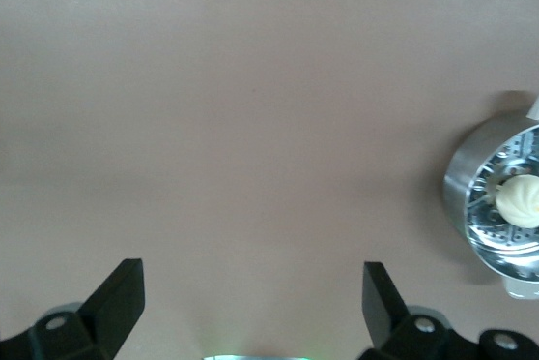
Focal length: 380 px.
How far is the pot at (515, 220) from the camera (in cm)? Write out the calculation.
Physical size ~ 27.4 cm
Edge pixels: (515, 112), (515, 297)
Size in the image = 297 - 112 = 185 px
Depth = focal length * physical size / size in the image = 380 * 27.4 / 185 = 56.3 cm
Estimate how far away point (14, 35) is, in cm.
53.6
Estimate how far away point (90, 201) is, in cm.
59.9
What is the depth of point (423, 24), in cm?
51.9
